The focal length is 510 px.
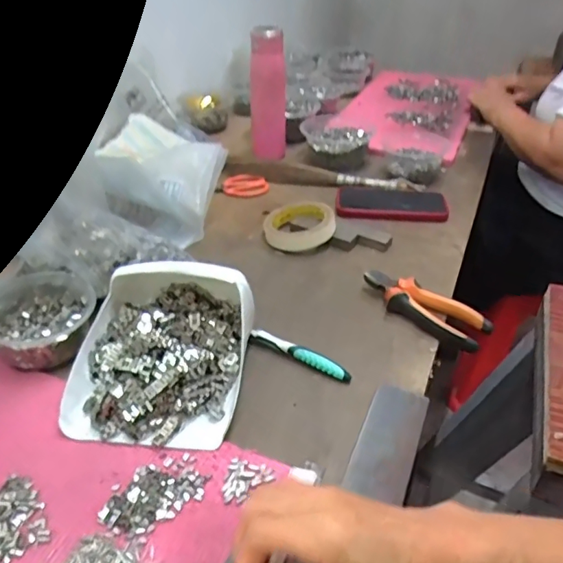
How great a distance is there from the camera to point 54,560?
35.4 cm

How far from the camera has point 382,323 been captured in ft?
1.901

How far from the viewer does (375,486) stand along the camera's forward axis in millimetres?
411

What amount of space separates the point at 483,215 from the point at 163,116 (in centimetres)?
69.0

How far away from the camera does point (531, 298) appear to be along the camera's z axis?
111.4 centimetres

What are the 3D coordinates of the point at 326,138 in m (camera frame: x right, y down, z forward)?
(0.082, -0.263, 0.935)

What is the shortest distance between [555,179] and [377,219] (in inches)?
17.44

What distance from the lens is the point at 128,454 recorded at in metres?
0.422

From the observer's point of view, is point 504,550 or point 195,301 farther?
point 195,301

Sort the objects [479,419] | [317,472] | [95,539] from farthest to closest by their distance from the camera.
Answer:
[479,419], [317,472], [95,539]

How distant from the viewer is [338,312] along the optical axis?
1.969 feet

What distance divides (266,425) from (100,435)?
0.471ft

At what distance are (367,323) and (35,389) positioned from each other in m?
0.348

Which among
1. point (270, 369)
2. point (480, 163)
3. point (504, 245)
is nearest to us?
point (270, 369)

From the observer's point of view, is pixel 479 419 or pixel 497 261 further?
pixel 497 261

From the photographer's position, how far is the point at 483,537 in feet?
0.999

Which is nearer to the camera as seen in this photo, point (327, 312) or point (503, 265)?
point (327, 312)

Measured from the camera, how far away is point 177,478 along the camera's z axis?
0.401 m

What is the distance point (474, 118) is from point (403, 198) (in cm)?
47.5

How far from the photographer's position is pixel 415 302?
1.880 feet

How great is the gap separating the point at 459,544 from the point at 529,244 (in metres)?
0.963

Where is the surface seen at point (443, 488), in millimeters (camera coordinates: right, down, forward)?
(326, 417, 1028)

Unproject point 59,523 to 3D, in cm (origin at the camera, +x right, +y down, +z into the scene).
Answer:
(-16.3, 17.8, 37.5)
